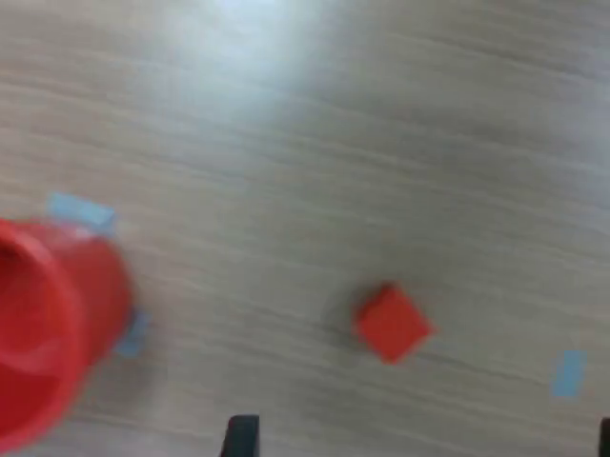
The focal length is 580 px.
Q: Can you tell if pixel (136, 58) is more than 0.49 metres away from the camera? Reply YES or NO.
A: NO
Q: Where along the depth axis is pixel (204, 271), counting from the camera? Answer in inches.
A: It's roughly 11.3 inches from the lens.
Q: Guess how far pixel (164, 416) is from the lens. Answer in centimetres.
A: The camera is 29.8 centimetres from pixel (164, 416).
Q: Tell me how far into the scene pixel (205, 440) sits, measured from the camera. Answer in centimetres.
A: Approximately 29.9 centimetres.
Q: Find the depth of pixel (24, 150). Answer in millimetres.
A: It's roughly 285 millimetres from the lens.
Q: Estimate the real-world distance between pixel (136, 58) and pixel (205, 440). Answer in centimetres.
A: Somewhere around 19.2 centimetres.
